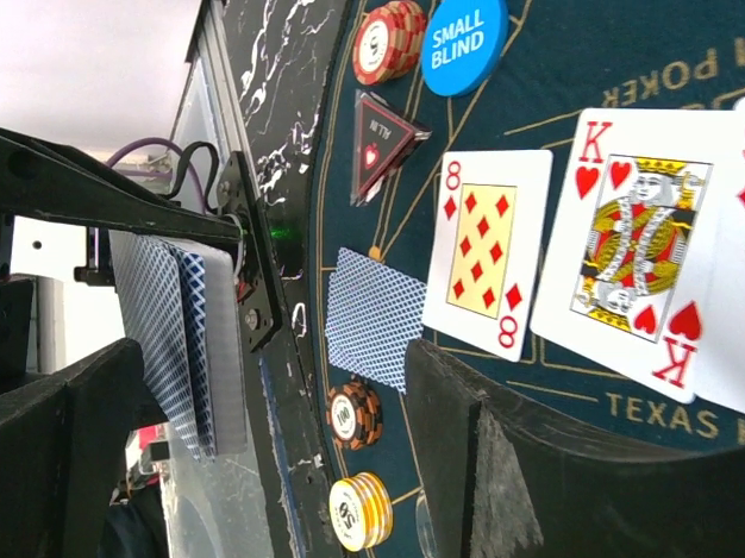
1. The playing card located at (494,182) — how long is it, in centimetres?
approx. 8.8 cm
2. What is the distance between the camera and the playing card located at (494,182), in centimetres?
approx. 22.7 cm
